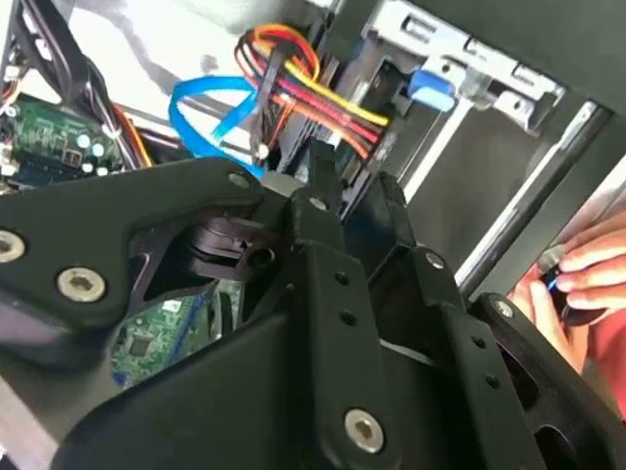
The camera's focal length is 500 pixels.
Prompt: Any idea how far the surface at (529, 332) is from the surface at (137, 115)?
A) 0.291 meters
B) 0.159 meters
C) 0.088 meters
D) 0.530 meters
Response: A

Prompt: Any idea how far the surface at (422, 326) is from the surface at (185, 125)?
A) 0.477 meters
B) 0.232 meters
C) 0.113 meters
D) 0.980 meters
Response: C

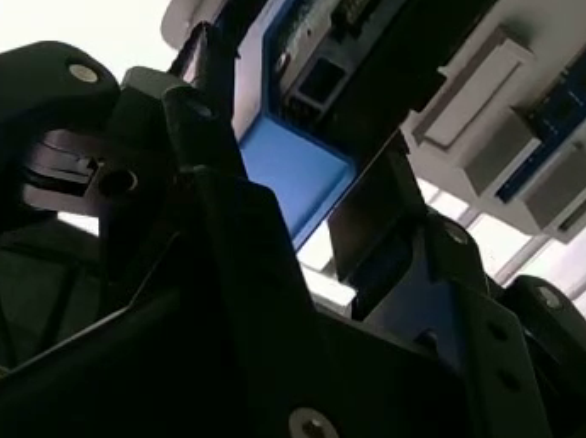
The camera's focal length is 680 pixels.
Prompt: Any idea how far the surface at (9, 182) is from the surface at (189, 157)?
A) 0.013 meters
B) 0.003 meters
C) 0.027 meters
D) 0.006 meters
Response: C

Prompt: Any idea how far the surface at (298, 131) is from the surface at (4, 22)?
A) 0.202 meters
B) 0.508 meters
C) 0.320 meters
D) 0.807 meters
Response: A

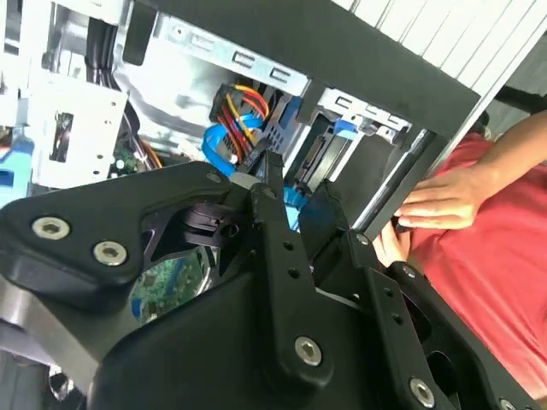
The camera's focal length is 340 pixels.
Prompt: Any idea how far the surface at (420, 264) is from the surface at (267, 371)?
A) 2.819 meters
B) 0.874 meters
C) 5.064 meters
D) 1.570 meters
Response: B

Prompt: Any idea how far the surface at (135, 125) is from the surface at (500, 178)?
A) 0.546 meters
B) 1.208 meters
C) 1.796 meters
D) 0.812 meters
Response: A

